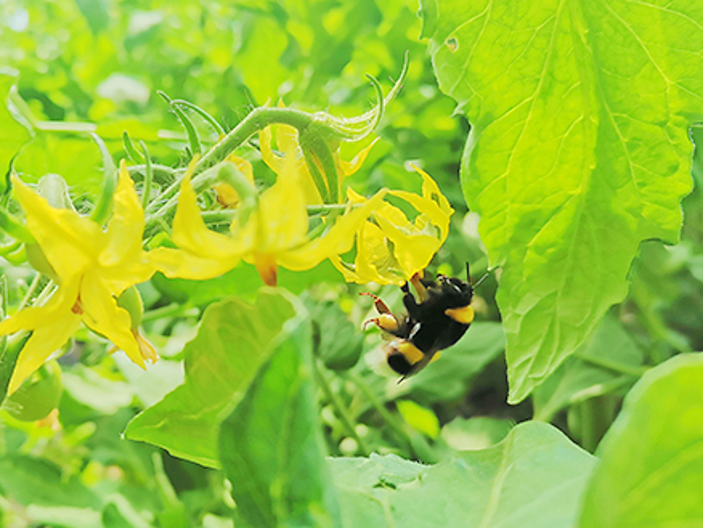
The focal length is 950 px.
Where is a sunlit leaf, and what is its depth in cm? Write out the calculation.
Pixel: (214, 376)
Opposite edges: (164, 448), (273, 291)
Size in the image = sqrt((273 - 164)^2 + (448 - 291)^2) = 191 px
Real size: about 2.8 cm
Distance from the camera = focal length * real size / size in the image = 950 * 2.8 / 191 = 13.9 cm
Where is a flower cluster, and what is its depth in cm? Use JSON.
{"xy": [214, 251], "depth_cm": 13.9}
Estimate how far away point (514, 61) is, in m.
0.197
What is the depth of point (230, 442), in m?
0.121
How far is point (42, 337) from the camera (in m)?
0.149
